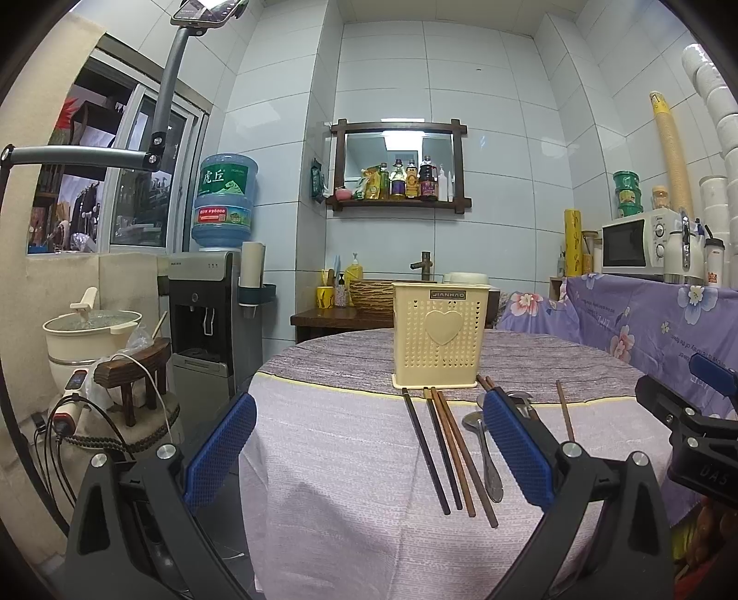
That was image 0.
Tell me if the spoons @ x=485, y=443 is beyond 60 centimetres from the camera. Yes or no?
No
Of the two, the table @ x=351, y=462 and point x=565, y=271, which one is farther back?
point x=565, y=271
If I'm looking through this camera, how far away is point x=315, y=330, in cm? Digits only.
112.3
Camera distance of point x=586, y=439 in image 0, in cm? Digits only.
22.1
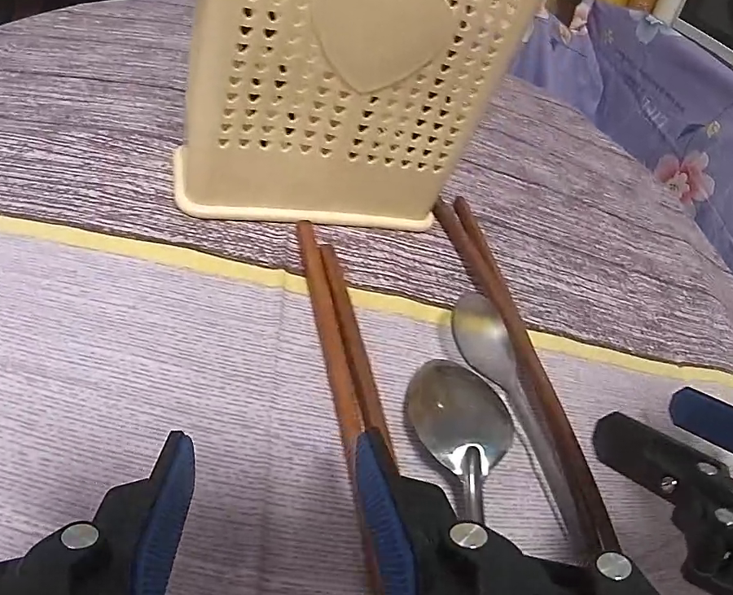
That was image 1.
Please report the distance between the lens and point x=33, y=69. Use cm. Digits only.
27.1
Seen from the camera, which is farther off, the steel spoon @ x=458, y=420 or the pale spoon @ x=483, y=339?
pale spoon
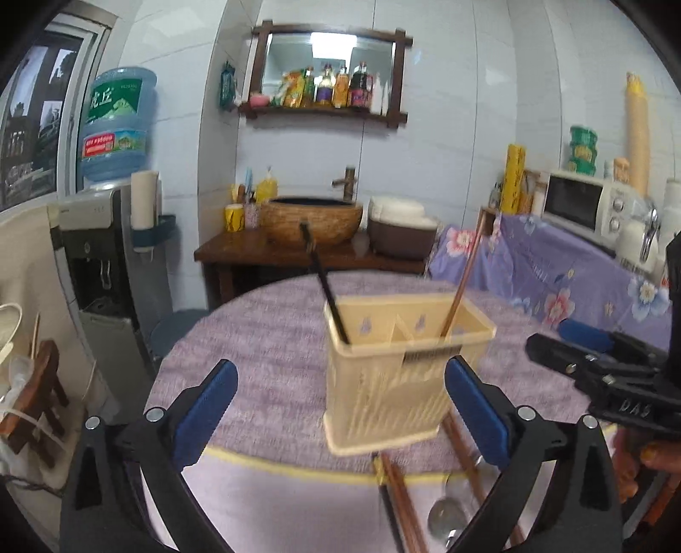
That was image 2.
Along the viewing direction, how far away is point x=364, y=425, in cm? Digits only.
21.8
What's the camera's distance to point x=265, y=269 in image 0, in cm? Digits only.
116.3
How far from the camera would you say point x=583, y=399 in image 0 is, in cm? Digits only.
31.9
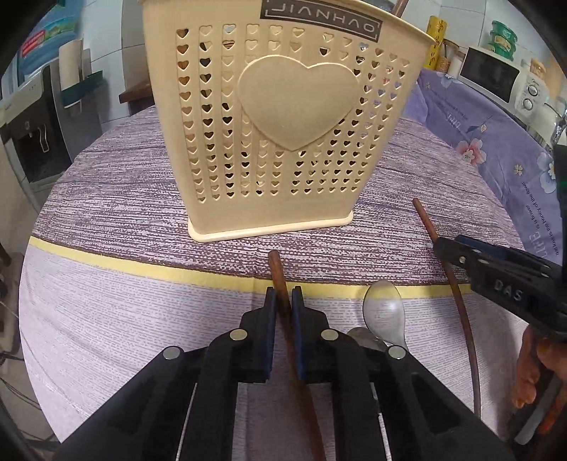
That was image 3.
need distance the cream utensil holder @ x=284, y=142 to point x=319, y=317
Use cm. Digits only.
8.5
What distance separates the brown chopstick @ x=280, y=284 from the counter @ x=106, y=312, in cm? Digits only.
12.2
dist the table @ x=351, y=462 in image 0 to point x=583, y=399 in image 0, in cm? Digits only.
34.7
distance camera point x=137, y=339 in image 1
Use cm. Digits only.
15.6
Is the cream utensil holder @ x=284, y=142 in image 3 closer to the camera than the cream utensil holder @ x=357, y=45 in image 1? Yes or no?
Yes
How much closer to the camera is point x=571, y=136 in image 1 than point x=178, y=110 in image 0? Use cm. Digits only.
30.1
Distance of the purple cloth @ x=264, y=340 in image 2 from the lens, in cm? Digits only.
40.3
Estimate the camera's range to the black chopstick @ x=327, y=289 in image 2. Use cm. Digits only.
20.9
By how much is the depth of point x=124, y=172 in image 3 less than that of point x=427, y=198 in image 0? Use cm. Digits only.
112.6
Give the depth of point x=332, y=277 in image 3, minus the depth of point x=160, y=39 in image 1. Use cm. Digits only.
-22.0
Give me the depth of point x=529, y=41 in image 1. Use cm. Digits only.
78.1
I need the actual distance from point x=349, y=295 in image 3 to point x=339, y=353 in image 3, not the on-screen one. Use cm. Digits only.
7.5
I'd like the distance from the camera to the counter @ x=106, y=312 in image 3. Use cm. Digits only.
10.3
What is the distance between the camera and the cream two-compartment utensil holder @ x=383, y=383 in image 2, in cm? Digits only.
18.9
